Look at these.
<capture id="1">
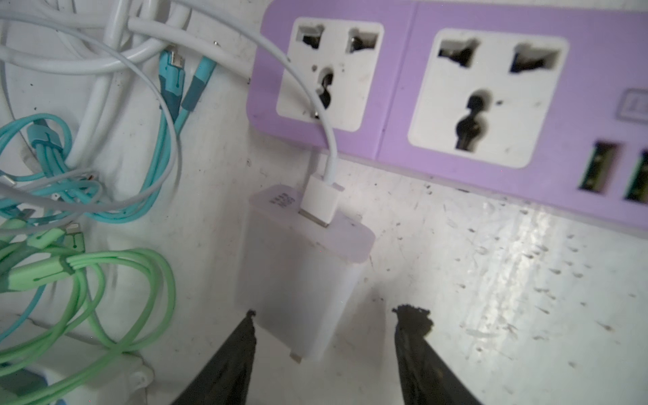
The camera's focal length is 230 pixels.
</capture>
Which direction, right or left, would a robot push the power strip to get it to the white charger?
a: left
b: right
a
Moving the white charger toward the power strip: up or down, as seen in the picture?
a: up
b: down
a
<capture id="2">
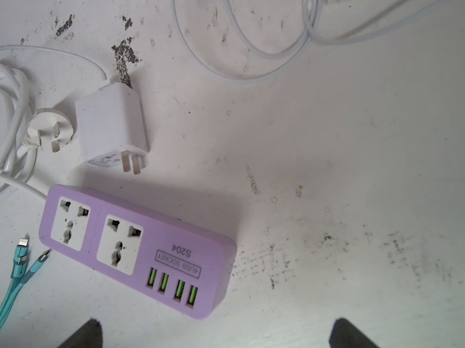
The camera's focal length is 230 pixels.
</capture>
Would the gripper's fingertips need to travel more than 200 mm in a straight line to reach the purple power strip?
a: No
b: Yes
a
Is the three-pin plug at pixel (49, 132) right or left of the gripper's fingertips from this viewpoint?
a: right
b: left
b
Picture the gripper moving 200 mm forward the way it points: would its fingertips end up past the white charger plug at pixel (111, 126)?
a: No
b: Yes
b
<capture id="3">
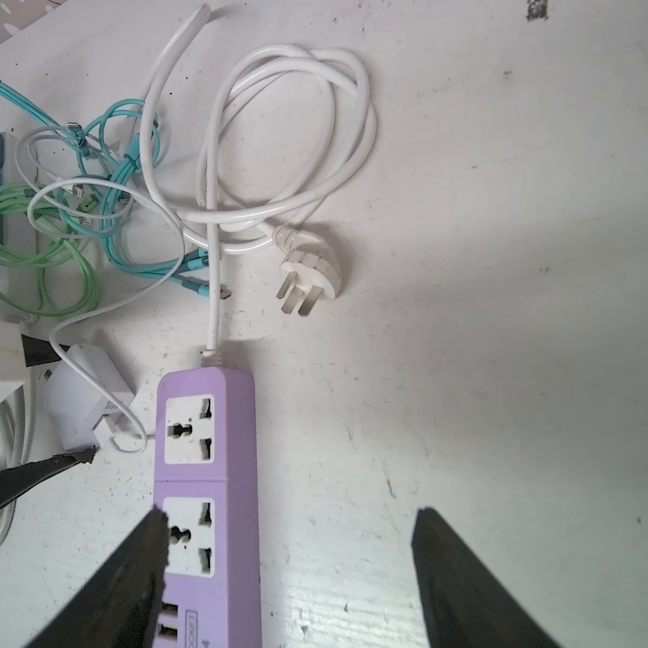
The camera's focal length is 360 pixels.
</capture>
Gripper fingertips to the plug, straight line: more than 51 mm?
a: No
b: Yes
b
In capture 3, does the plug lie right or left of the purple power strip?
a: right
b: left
a
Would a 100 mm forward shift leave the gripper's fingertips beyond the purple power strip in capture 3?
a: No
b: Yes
b
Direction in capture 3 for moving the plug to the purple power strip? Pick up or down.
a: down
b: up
a
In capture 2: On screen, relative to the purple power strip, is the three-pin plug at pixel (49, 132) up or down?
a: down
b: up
b
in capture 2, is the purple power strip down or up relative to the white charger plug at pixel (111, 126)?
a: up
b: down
b
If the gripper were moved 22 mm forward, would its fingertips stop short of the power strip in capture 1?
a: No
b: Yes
a
